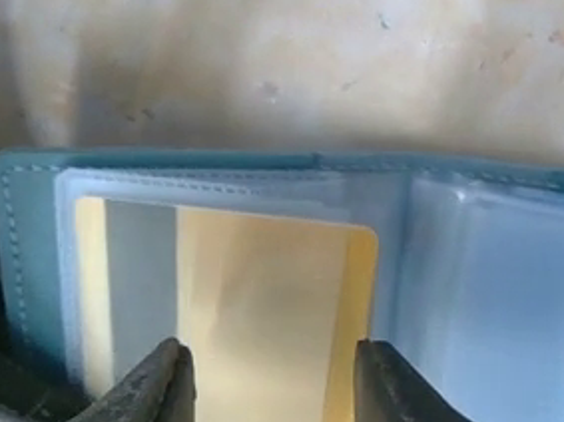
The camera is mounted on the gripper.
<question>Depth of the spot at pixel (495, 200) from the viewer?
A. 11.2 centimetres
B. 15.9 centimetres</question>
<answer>B</answer>
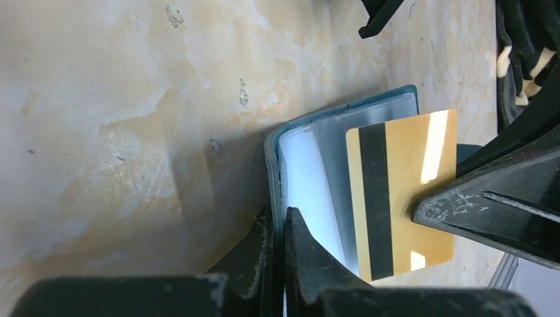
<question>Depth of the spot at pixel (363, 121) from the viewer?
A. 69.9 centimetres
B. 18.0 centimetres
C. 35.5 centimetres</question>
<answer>B</answer>
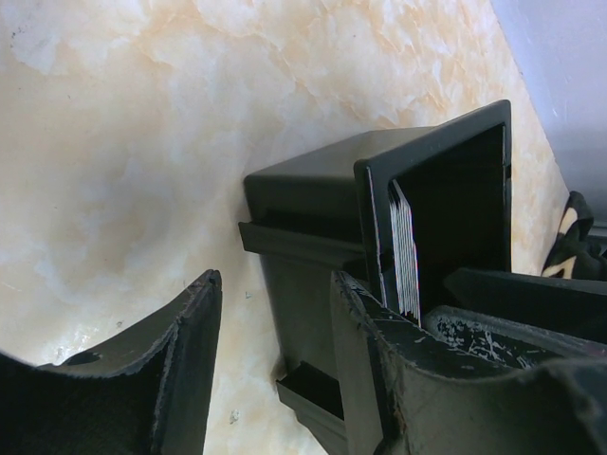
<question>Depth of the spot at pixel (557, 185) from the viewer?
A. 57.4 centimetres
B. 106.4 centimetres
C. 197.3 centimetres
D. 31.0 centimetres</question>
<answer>A</answer>
